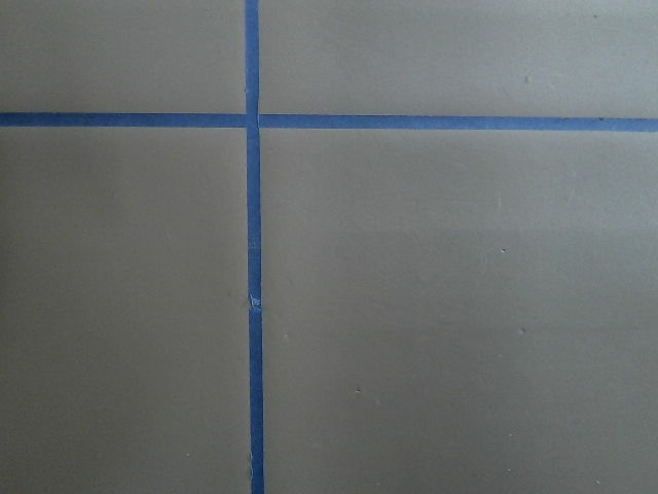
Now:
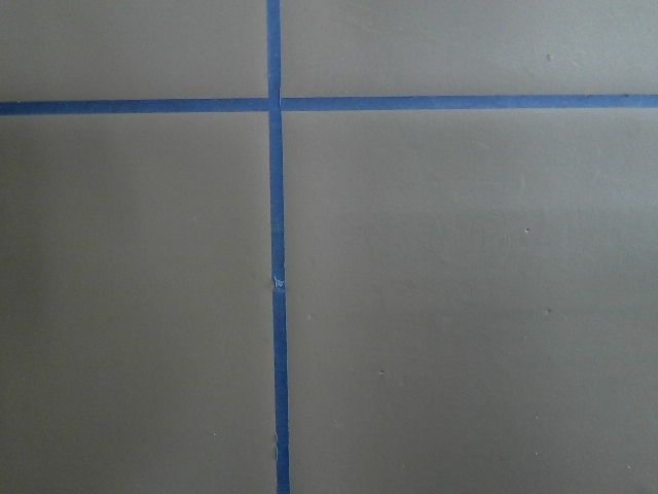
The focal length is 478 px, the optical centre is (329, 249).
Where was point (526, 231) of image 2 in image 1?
[502, 251]
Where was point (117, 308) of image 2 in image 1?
[88, 326]
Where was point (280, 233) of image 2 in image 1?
[257, 251]
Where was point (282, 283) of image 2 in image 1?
[258, 302]
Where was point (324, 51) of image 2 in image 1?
[303, 68]
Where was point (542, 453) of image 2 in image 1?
[514, 469]
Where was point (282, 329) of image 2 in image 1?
[258, 348]
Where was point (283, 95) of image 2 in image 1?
[261, 111]
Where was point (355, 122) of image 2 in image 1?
[334, 141]
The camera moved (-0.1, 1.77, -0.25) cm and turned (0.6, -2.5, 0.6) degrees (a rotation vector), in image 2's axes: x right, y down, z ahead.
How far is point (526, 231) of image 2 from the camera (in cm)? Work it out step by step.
Match in image 1: (502, 251)
Lens distortion: small
Corrected for the turn = (502, 251) rotated by (-0.6, 2.5, -0.6) degrees = (526, 254)
Shift in y = 254 - 231 = 23 px
Pixels from centre = 254 - 249 = 5 px
Depth = (focal length * move down - pixels from centre * move ahead) / shift = (478 * 1.77 - 5 * (-0.25)) / 23 = (846.06 - (-1.25)) / 23 = 847.31 / 23 = 36.8 cm
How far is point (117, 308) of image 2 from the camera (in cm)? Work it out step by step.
Match in image 1: (88, 326)
Lens distortion: small
Corrected for the turn = (88, 326) rotated by (-0.6, 2.5, -0.6) degrees = (114, 332)
Shift in y = 332 - 308 = 24 px
Pixels from centre = 332 - 249 = 83 px
Depth = (focal length * move down - pixels from centre * move ahead) / shift = (478 * 1.77 - 83 * (-0.25)) / 24 = (846.06 - (-20.75)) / 24 = 866.81 / 24 = 36.1 cm
